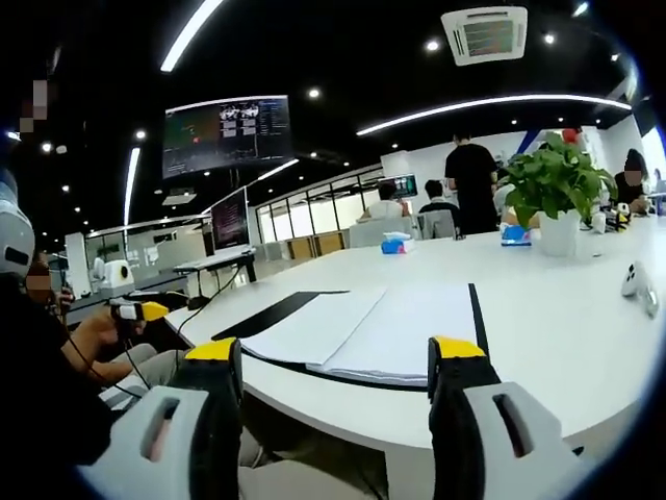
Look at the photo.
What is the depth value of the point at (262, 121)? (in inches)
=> 33.0 in
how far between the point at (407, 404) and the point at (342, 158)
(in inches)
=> 213.5 in
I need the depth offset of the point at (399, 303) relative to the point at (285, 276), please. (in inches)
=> -21.9 in
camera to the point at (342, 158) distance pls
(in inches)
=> 199.3 in
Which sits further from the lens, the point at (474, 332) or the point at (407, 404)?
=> the point at (474, 332)
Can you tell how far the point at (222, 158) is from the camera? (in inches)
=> 31.0 in
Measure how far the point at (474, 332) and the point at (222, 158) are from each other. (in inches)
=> 39.0 in
